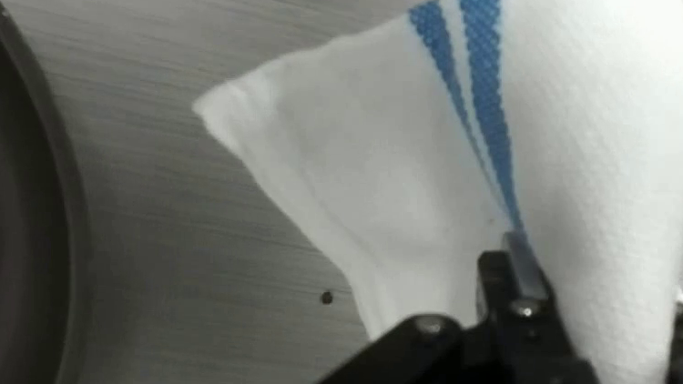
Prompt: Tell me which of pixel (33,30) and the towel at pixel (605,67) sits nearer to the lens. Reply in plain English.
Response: Pixel (33,30) and the towel at pixel (605,67) differ in depth, and the closer of them is the towel at pixel (605,67).

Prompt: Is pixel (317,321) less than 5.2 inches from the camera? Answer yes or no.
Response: no

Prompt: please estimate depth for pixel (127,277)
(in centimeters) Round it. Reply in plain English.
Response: Pixel (127,277) sits 29 centimeters from the camera.

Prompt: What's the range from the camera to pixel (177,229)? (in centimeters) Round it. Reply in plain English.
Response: Relative to the camera, pixel (177,229) sits at a depth of 29 centimeters.

